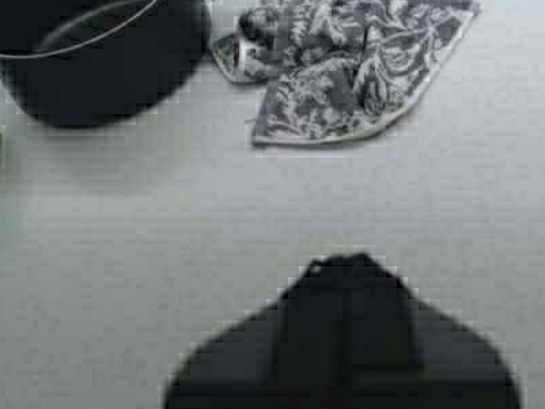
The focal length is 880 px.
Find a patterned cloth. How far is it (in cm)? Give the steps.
Position in the image: (349, 64)
Endpoints: (267, 86), (476, 4)
Size in the image = sqrt((476 - 267)**2 + (86 - 4)**2) = 225 px
Real size ~ 20.7 cm
Depth = focal length * real size / size in the image = 880 * 20.7 / 225 = 81.0 cm
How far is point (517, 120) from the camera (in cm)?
71.8
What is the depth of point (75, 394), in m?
0.636
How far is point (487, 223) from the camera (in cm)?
65.9
